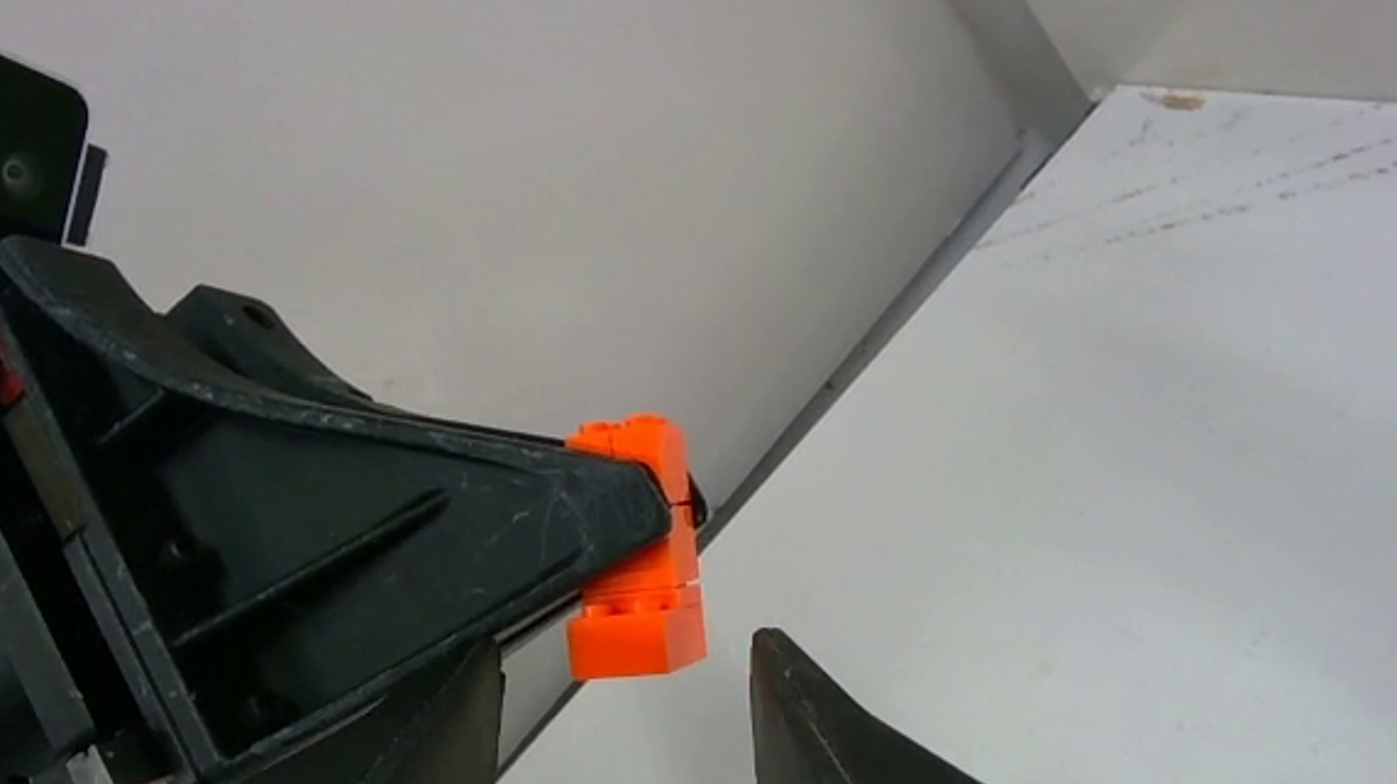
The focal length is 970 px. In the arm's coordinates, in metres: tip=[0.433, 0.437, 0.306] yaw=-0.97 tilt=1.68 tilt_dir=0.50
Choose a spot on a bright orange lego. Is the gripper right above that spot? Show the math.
Bright orange lego: pixel (641, 624)
Where the gripper would land: (625, 651)
Offset right in the image ≈ 0.006 m
Offset up in the image ≈ 0.001 m
Image right, in the arm's axes = (cos(yaw), sin(yaw)) = (cos(-0.97), sin(-0.97)) = (0.565, -0.825)
Image up, in the arm's axes = (-sin(yaw), cos(yaw)) = (0.825, 0.565)
Move = offset right * image right + offset up * image up = 0.006 * (0.565, -0.825) + 0.001 * (0.825, 0.565) = (0.004, -0.004) m
Target = tip + move = (0.433, 0.437) + (0.004, -0.004) = (0.437, 0.433) m
Length of the move = sqrt(0.004^2 + (-0.004)^2) = 0.006 m
Lined up (within 0.02 m)? 0.006 < 0.02, so yes
